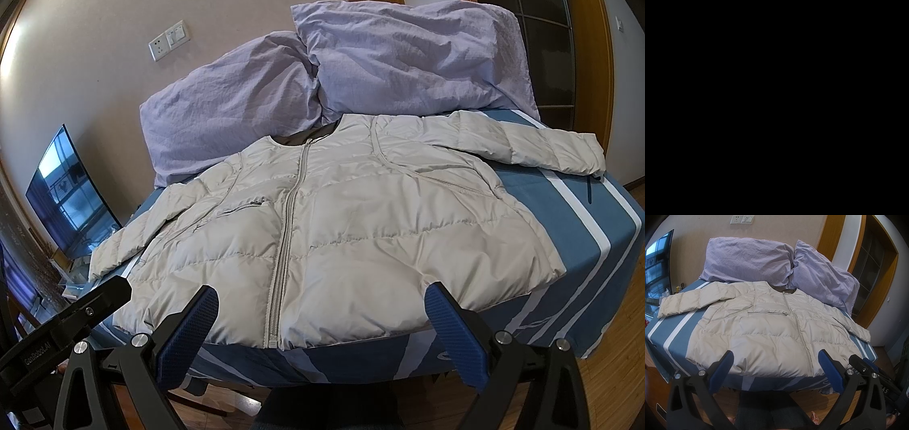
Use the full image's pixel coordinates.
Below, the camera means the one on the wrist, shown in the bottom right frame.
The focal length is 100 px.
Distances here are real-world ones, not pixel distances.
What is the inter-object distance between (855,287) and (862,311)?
1.035 m

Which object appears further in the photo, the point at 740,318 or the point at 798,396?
the point at 798,396

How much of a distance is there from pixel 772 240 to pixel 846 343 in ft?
2.496

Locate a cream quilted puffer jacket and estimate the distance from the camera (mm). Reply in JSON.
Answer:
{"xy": [764, 327], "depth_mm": 251}

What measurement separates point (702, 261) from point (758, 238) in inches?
19.90

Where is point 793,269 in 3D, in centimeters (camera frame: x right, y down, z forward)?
(11.6, -36.5, 61.2)

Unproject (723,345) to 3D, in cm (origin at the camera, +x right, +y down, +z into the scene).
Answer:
(-11.8, 4.8, 20.1)

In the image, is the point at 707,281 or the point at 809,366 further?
the point at 707,281

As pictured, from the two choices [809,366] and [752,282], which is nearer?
[809,366]

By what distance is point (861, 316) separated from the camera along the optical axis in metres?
1.310

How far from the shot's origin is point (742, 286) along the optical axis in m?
0.474

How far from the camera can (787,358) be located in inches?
7.88

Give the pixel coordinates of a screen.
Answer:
(656, 264)

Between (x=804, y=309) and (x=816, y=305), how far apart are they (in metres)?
0.166

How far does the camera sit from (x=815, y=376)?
0.211 metres

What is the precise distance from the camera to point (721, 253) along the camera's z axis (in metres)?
0.454

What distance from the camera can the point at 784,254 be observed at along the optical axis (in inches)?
21.38

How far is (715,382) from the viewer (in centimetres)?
6.1

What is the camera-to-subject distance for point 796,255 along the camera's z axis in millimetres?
574
